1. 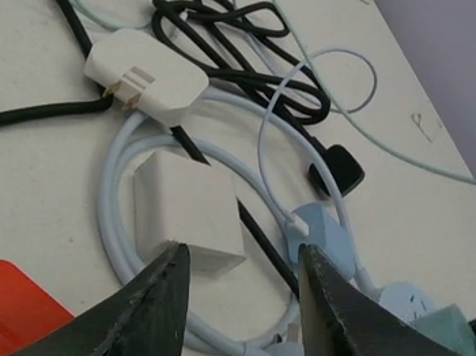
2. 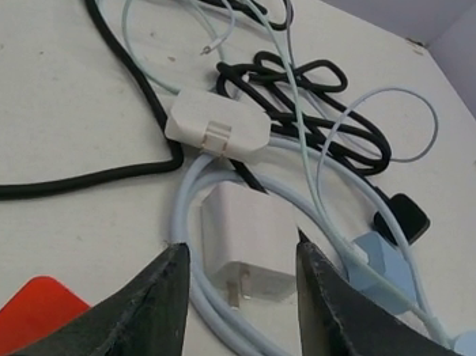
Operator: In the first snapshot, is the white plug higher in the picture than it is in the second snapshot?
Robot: yes
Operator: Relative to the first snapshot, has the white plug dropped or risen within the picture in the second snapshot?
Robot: dropped
